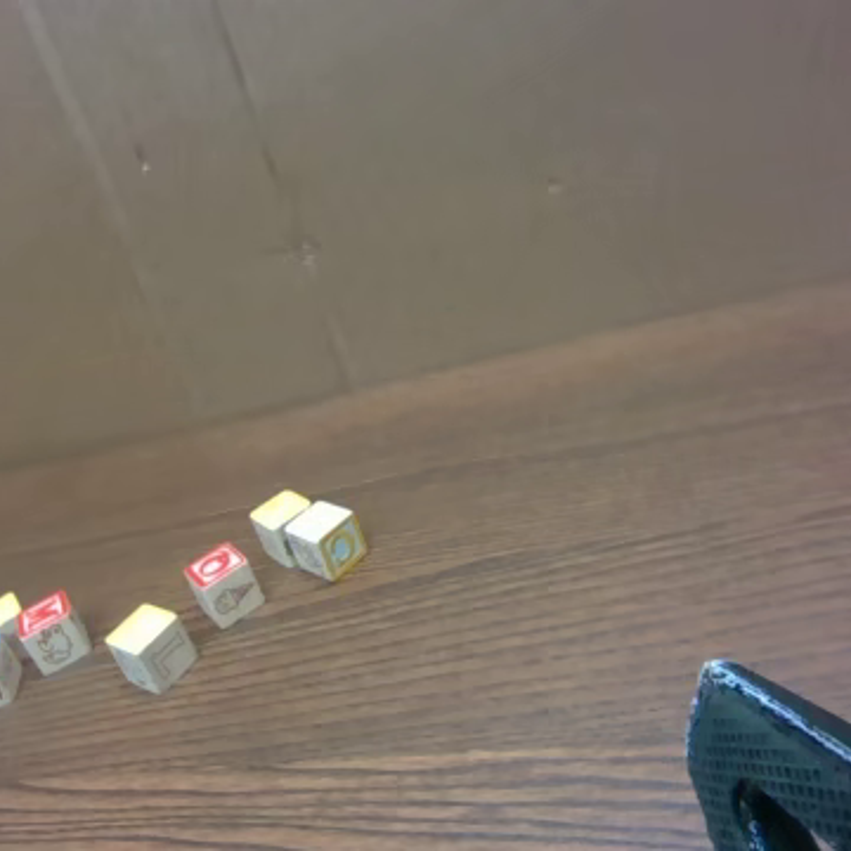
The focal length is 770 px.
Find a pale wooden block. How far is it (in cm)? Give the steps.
Pixel: (150, 641)
Edge pixels: (128, 620), (178, 677)
Size in the image = √((178 - 128)² + (677 - 620)²) = 76 px
Real size ≈ 4.0 cm
Depth = focal length × real size / size in the image = 770 × 4.0 / 76 = 40.5 cm
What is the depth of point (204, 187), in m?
0.61
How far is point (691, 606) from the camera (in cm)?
33.0
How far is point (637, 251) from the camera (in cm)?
56.1
